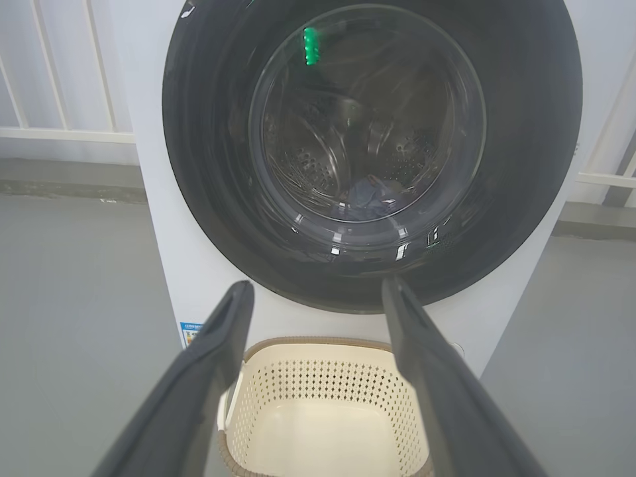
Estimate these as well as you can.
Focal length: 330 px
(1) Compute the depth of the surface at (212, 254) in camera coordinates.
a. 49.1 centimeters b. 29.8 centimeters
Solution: a
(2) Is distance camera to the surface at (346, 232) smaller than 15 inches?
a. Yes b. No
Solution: b
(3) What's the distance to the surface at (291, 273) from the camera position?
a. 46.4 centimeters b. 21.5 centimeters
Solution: a
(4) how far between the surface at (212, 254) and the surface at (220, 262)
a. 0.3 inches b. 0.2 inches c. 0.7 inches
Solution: c
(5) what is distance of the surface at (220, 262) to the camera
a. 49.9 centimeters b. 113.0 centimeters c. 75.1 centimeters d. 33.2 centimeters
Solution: a
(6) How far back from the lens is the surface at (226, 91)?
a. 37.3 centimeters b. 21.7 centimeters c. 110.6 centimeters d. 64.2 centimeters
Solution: a
